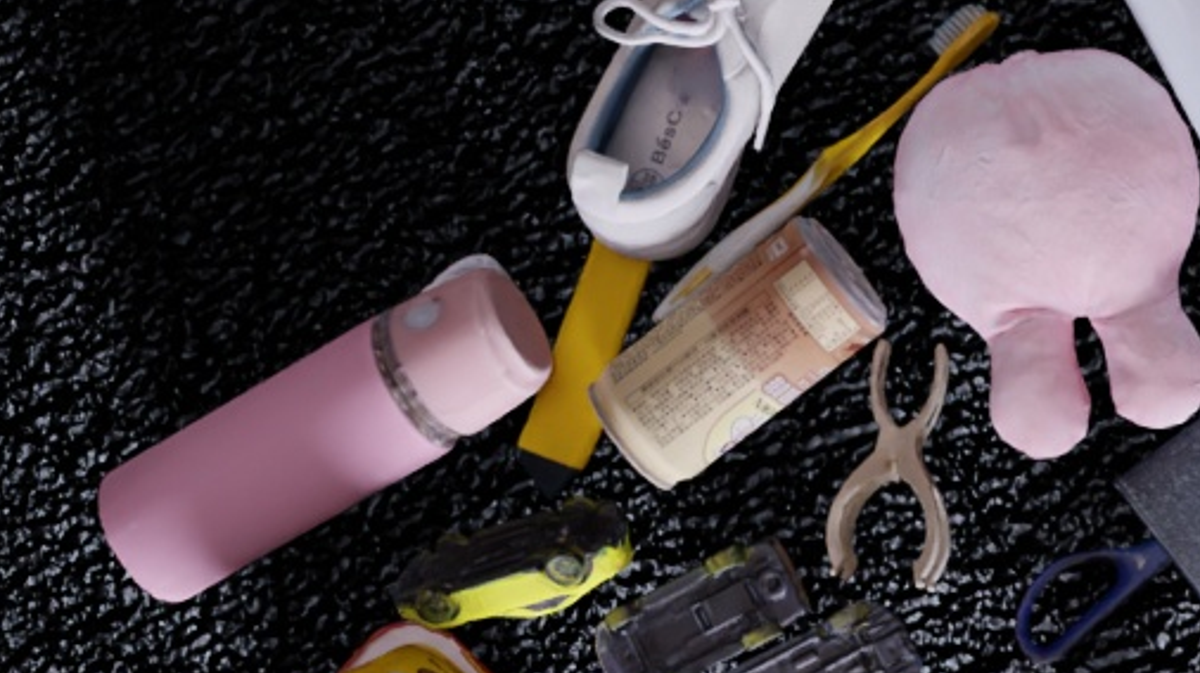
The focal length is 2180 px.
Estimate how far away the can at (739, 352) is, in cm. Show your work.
Edge pixels: (613, 442), (854, 260)
Real size parallel to the image plane ~ 12.3 cm
Apparent size = sqrt((854 - 613)**2 + (442 - 260)**2) = 302 px
Distance from the camera = focal length * real size / apparent size = 2180 * 12.3 / 302 = 88.8 cm
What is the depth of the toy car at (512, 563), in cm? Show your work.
Edge pixels: (395, 606), (631, 537)
Real size parallel to the image plane ~ 10.3 cm
Apparent size = sqrt((631 - 395)**2 + (606 - 537)**2) = 246 px
Distance from the camera = focal length * real size / apparent size = 2180 * 10.3 / 246 = 91.3 cm
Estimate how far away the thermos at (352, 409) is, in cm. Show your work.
Edge pixels: (116, 560), (532, 310)
Real size parallel to the image plane ~ 20.7 cm
Apparent size = sqrt((532 - 116)**2 + (560 - 310)**2) = 485 px
Distance from the camera = focal length * real size / apparent size = 2180 * 20.7 / 485 = 93.0 cm
